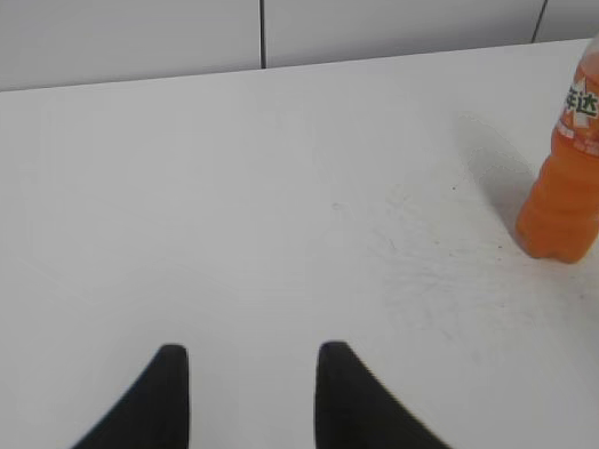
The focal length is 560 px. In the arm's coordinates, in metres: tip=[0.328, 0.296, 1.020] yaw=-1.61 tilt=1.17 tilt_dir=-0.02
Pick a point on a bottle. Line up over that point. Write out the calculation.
Bottle: pixel (560, 218)
Where the gripper would land: below the image
Error right in the image ≈ 0.247 m
Error up in the image ≈ 0.270 m
Image right, in the arm's axes = (cos(yaw), sin(yaw)) = (cos(-1.61), sin(-1.61)) = (-0.039, -0.999)
Image up, in the arm's axes = (-sin(yaw), cos(yaw)) = (0.999, -0.039)
Move = error right × image right + error up × image up = 0.247 × (-0.039, -0.999) + 0.270 × (0.999, -0.039) = (0.260, -0.257) m
New position = tip + move = (0.328, 0.296) + (0.260, -0.257) = (0.588, 0.039) m
Distance to move = √(0.260² + (-0.257)²) = 0.366 m
Lined up to begin with (within 0.02 m)? 0.366 ≥ 0.02, so no
